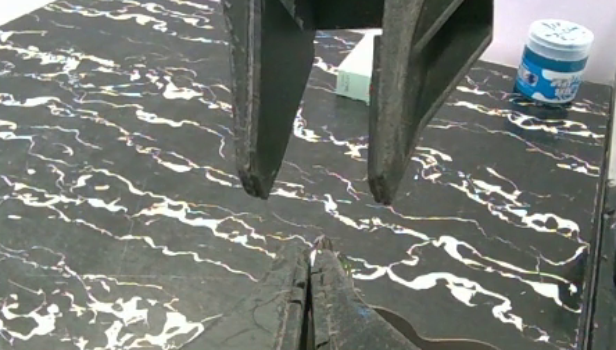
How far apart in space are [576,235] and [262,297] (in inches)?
16.78

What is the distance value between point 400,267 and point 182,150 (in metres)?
0.23

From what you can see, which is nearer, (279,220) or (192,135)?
(279,220)

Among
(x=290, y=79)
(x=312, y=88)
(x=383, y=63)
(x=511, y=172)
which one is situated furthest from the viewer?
(x=312, y=88)

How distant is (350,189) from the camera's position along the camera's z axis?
20.00 inches

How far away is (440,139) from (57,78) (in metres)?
0.41

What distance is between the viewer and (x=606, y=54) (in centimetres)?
70.7

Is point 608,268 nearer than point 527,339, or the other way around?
point 527,339

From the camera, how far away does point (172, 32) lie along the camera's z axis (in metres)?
0.75

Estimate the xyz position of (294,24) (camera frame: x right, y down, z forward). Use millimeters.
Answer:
(-4, -45, 181)

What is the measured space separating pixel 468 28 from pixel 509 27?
23.62 inches

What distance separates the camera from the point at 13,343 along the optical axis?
1.213 feet

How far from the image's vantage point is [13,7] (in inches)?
30.37

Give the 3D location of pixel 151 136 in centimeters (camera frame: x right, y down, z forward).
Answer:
(-14.4, -3.5, 56.0)

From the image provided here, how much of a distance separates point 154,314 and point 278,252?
0.10m

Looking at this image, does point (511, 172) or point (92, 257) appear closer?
point (92, 257)

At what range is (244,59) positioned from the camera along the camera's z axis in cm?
15.2

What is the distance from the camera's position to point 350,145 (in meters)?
0.56

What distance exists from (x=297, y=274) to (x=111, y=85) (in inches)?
22.31

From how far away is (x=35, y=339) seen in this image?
1.223 feet

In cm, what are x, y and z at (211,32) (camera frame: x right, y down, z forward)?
(-11.9, -17.6, 75.1)

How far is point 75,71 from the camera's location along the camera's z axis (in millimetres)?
656

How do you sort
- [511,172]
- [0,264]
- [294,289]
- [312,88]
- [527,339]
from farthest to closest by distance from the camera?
[312,88] → [511,172] → [0,264] → [527,339] → [294,289]
